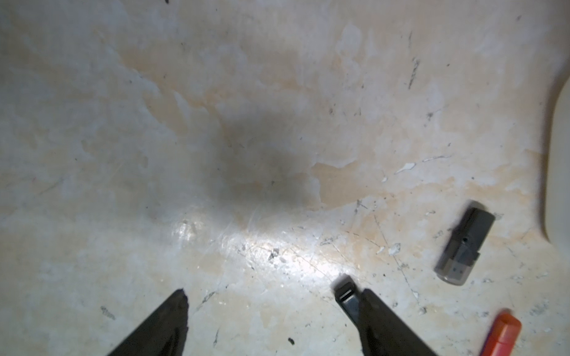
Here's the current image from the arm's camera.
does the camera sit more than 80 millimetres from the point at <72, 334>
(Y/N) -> Y
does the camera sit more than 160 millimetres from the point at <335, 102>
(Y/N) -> N
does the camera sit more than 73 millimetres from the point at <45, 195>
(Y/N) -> Y
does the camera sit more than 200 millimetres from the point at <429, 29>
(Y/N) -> N
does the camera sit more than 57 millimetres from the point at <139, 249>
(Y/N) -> Y
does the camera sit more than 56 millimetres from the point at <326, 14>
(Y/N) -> Y
